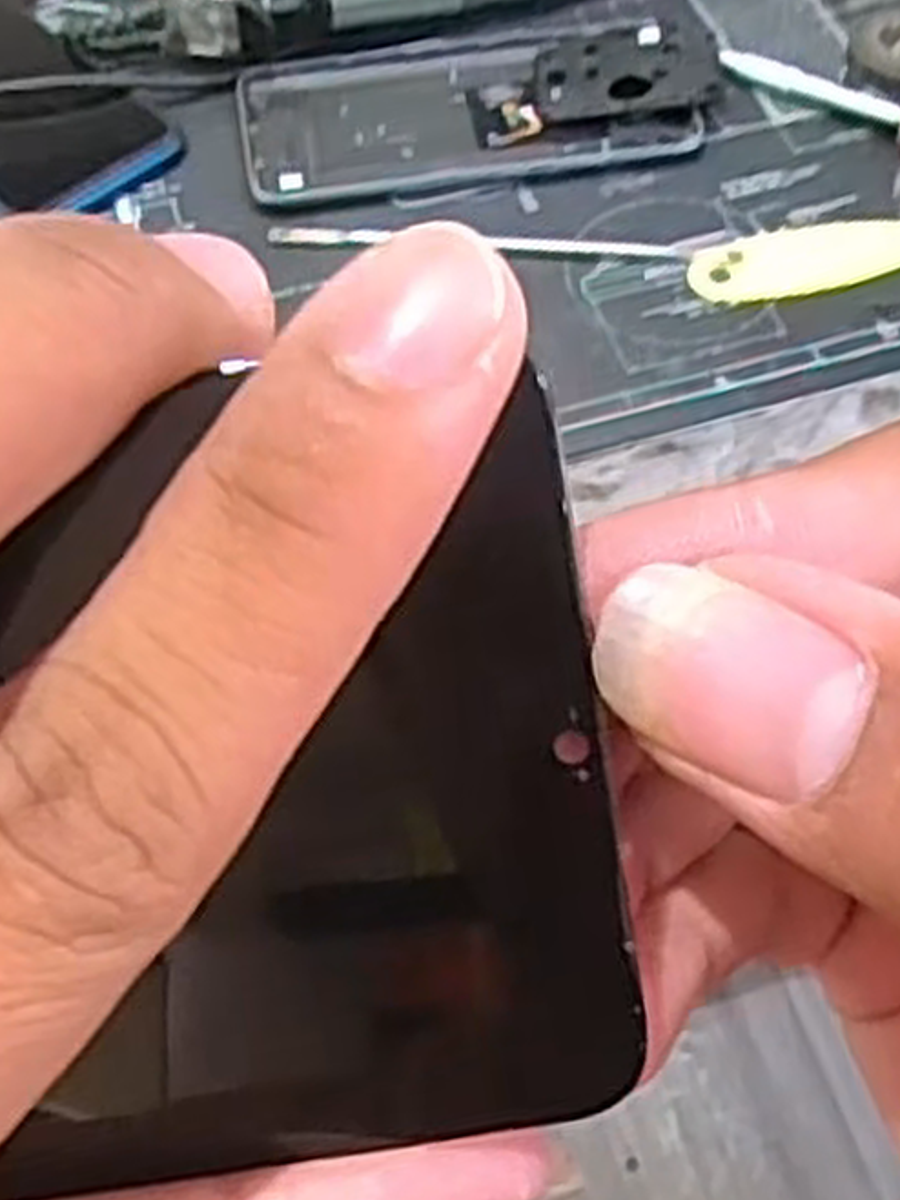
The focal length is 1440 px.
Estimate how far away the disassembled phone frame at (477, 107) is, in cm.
52.5
